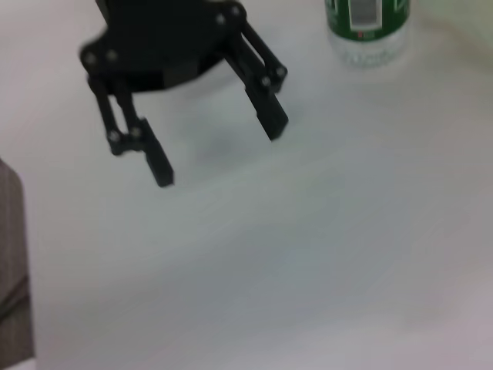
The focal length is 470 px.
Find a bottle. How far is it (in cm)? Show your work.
Location: (368, 28)
Endpoints: (330, 33), (407, 33)
Span in the image = 407 - 330 = 77 px
Real span ≈ 5.4 cm
Depth = focal length × real span / span in the image = 470 × 5.4 / 77 = 33.0 cm
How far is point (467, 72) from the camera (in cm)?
33.3
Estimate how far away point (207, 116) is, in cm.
37.2
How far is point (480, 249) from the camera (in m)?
0.28
